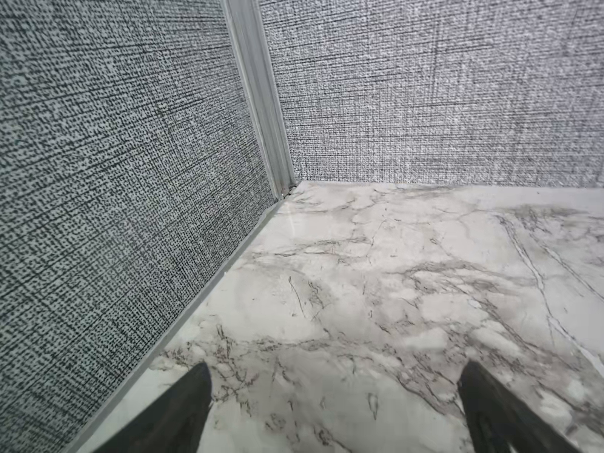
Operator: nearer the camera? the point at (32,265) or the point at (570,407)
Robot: point at (570,407)
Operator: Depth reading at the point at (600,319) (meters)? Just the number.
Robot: 0.186
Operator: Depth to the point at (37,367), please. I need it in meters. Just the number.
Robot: 0.249
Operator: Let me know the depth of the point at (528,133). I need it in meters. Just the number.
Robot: 0.355
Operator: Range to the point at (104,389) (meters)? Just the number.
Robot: 0.295
